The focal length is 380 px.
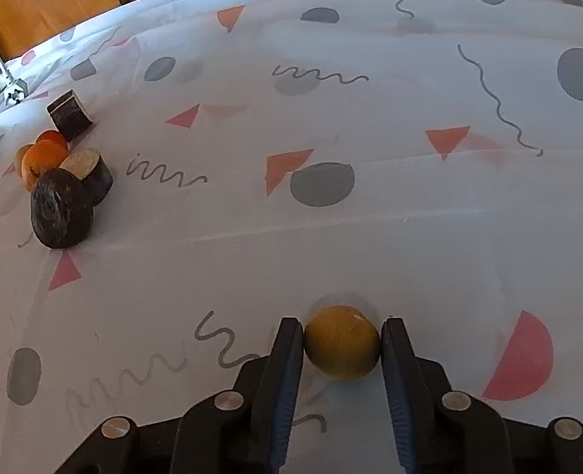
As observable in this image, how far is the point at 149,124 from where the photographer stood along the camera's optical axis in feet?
0.79

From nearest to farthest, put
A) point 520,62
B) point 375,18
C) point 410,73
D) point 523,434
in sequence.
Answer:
point 523,434 < point 520,62 < point 410,73 < point 375,18

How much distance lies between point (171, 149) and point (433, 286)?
0.17m

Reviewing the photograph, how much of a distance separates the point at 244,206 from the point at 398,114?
0.314ft

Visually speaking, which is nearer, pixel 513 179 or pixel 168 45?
pixel 513 179

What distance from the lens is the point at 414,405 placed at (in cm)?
7.4

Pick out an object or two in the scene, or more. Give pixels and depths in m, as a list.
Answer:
- small yellow fruit (342,342): 0.112 m

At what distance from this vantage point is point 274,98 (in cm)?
22.4

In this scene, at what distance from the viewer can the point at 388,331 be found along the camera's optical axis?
0.11 m

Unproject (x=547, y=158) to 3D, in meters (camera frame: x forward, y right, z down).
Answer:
(0.151, 0.124, -0.038)

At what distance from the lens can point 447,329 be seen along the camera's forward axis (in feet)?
0.41

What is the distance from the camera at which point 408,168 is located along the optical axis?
169 millimetres

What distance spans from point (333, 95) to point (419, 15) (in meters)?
0.10

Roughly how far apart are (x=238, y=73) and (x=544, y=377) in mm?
256

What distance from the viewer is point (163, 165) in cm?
21.2

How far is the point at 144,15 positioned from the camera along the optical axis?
0.35 meters

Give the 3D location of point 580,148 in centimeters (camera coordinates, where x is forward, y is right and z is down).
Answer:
(14.7, 14.6, -4.6)

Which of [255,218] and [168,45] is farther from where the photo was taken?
[168,45]
